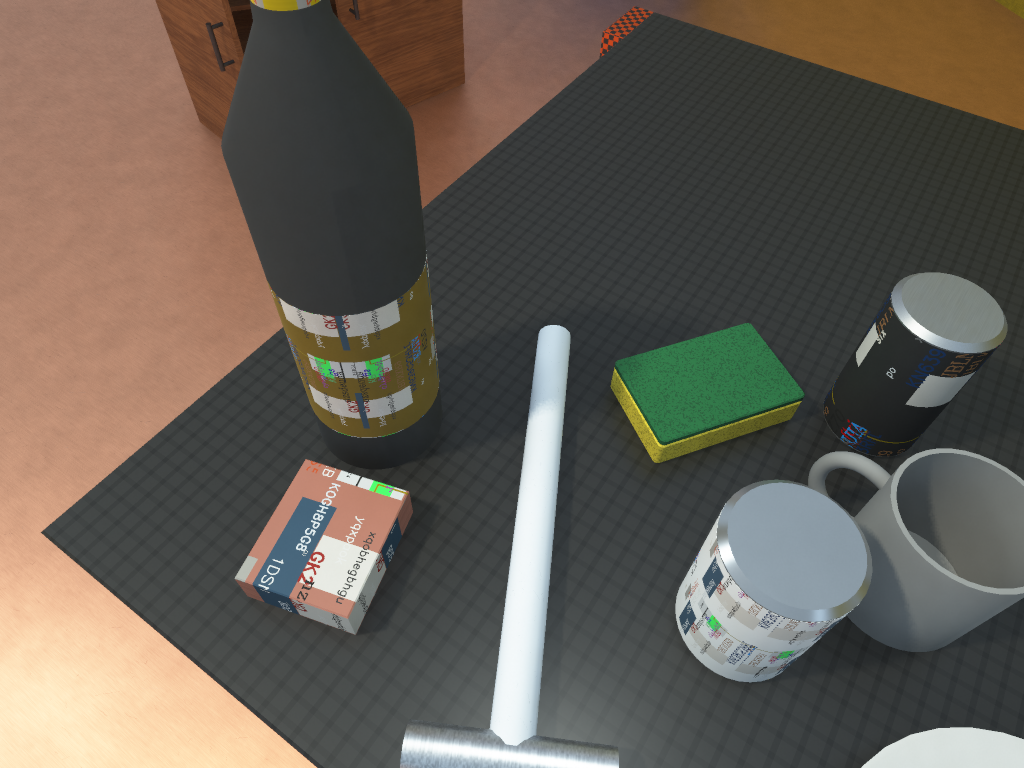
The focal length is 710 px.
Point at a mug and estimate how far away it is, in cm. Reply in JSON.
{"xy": [952, 529], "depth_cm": 44.1}
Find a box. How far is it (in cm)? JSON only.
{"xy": [327, 546], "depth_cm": 42.4}
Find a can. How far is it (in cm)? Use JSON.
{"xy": [913, 362], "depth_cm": 42.8}
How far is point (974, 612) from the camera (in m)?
0.369
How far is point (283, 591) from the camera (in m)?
0.407
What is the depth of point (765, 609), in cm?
32.9
